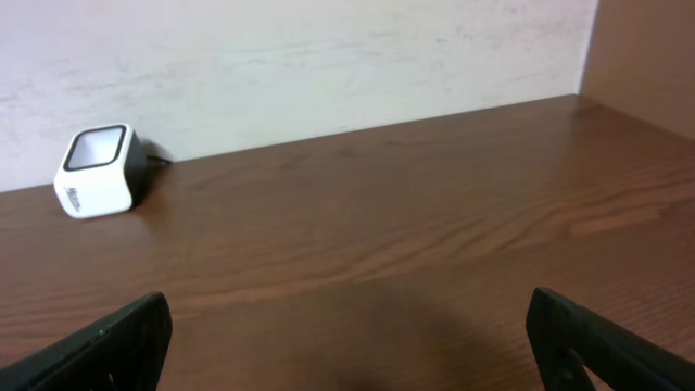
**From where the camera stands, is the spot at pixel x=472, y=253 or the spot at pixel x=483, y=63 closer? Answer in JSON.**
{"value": "spot at pixel x=472, y=253"}

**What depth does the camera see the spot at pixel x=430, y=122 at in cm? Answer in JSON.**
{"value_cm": 59.6}

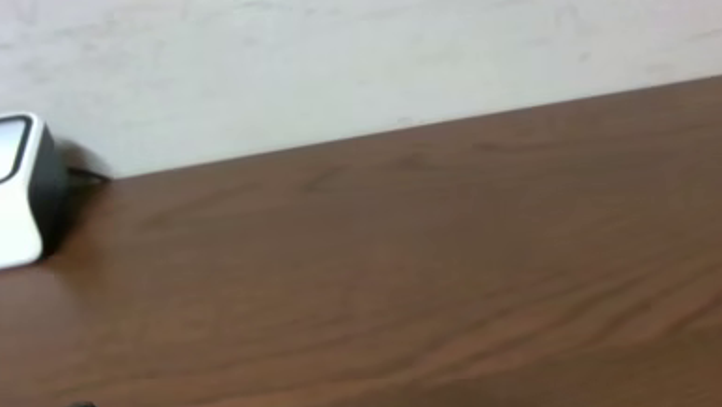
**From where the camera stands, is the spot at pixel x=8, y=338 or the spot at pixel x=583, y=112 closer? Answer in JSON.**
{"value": "spot at pixel x=8, y=338"}

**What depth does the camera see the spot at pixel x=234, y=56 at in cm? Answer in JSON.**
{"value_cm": 55.1}

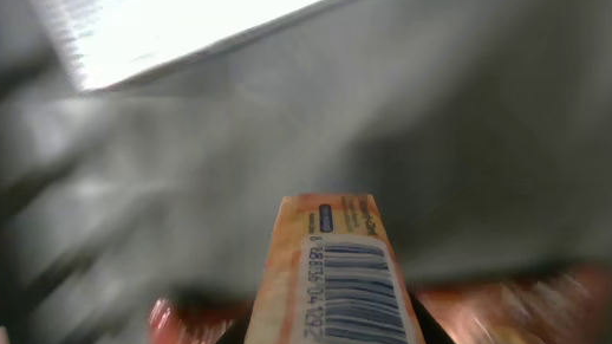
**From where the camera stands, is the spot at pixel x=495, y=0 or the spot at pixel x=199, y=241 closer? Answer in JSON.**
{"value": "spot at pixel x=495, y=0"}

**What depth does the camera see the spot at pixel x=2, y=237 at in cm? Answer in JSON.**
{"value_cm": 13.6}

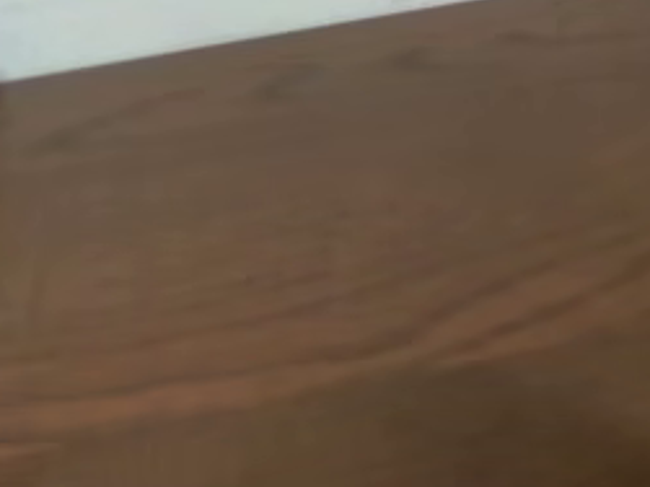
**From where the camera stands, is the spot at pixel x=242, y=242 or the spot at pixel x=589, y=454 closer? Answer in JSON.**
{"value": "spot at pixel x=589, y=454"}

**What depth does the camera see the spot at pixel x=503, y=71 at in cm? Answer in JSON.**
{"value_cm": 49.4}

